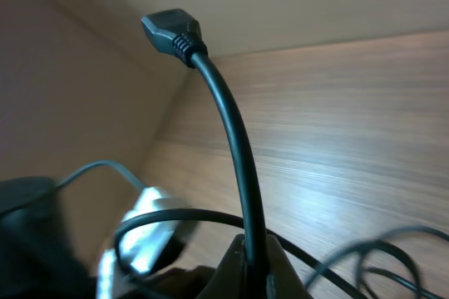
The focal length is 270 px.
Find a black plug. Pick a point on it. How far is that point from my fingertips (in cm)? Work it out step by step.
Where the fingertips would meet: at (256, 247), depth ~ 9.5 cm
Black plug: at (172, 29), depth ~ 11.7 cm
Ahead = object depth - fingertip depth = 11.7 - 9.5 = 2.2 cm
Right of the fingertips ~ -3.7 cm
Down from the fingertips ~ -8.7 cm
Total distance = sqrt(ahead**2 + right**2 + down**2) = sqrt(2.2**2 + (-3.7)**2 + (-8.7)**2) = 9.7 cm
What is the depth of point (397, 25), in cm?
41.5
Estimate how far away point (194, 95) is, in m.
0.763
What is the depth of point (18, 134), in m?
0.605
